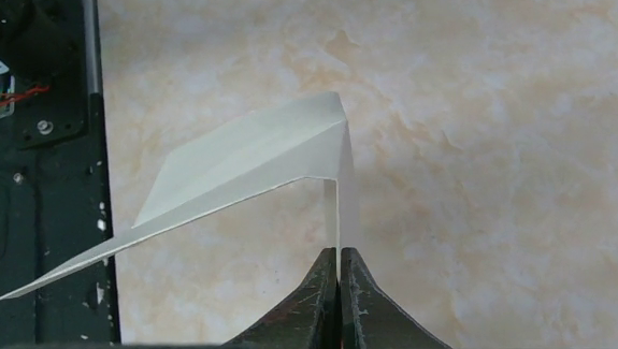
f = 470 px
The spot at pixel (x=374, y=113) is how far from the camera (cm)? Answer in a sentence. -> The estimated depth of the spot at pixel (x=374, y=113) from the camera is 42.6 cm.
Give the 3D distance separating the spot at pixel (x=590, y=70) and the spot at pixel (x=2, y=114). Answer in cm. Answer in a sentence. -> The estimated distance from the spot at pixel (x=2, y=114) to the spot at pixel (x=590, y=70) is 57.1 cm.
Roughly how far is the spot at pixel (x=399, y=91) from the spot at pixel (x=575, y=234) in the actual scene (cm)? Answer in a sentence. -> The direct distance between the spot at pixel (x=399, y=91) and the spot at pixel (x=575, y=234) works out to 19.6 cm.
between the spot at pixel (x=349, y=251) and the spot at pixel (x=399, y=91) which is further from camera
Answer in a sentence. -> Of the two, the spot at pixel (x=349, y=251) and the spot at pixel (x=399, y=91), the farther is the spot at pixel (x=399, y=91).
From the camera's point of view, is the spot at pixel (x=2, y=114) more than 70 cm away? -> no
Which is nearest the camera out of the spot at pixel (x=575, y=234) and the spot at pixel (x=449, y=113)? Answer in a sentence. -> Of the spot at pixel (x=575, y=234) and the spot at pixel (x=449, y=113), the one in front from the camera's view is the spot at pixel (x=575, y=234).
